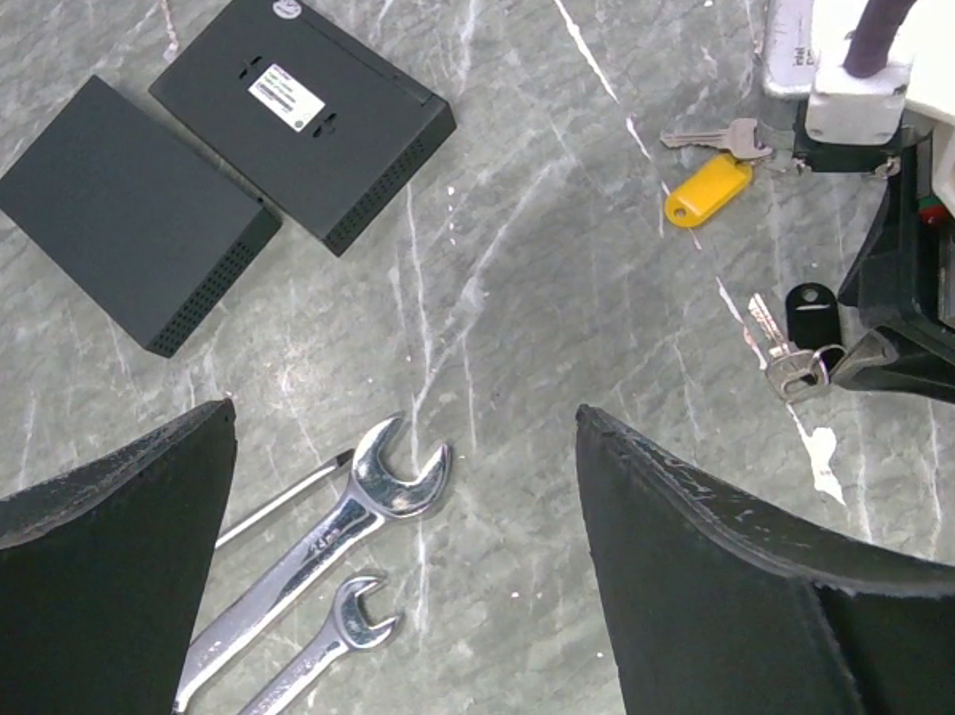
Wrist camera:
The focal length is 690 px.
Is the yellow tag near (722, 179) lost if only the right half of the frame is kept?
no

Coming at the yellow tag near (722, 179) from the side nearest the gripper: is that from the right or left in the image?
left

